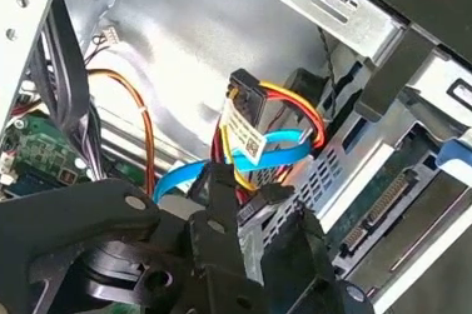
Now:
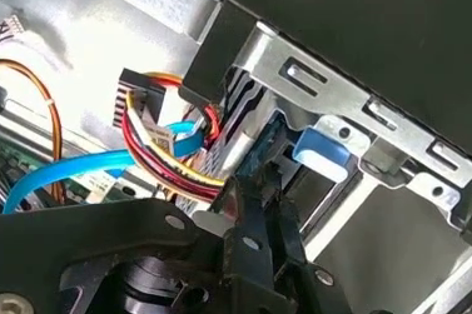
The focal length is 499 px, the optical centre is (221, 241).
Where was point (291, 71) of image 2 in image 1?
[457, 91]
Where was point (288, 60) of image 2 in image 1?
[456, 81]
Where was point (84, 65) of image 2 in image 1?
[173, 74]
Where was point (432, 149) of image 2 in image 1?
out of view
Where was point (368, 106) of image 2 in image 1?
out of view
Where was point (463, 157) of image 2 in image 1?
out of view
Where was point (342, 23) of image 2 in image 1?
out of view
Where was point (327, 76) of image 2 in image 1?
out of view
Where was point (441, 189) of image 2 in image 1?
out of view
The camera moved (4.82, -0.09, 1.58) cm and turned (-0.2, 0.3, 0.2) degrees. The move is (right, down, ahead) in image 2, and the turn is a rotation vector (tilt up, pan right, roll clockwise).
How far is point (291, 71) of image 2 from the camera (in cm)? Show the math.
Same point in image 1: (457, 91)
Lens distortion: small
With the camera's turn undone = (457, 91) rotated by (0.2, -0.3, -0.2) degrees = (454, 89)
Parallax in x = 454 − 291 = 163 px
Pixels from centre = 454 − 221 = 233 px
Depth = (focal length × move right − pixels from centre × move ahead) / parallax = (499 × 4.82 − 233 × 1.58) / 163 = (2405.18 − 368.14) / 163 = 2037.04 / 163 = 12.5 cm
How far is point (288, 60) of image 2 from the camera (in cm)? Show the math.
Same point in image 1: (456, 81)
Lens distortion: small
With the camera's turn undone = (456, 81) rotated by (0.2, -0.3, -0.2) degrees = (453, 79)
Parallax in x = 453 − 288 = 165 px
Pixels from centre = 453 − 221 = 232 px
Depth = (focal length × move right − pixels from centre × move ahead) / parallax = (499 × 4.82 − 232 × 1.58) / 165 = (2405.18 − 366.56) / 165 = 2038.62 / 165 = 12.4 cm
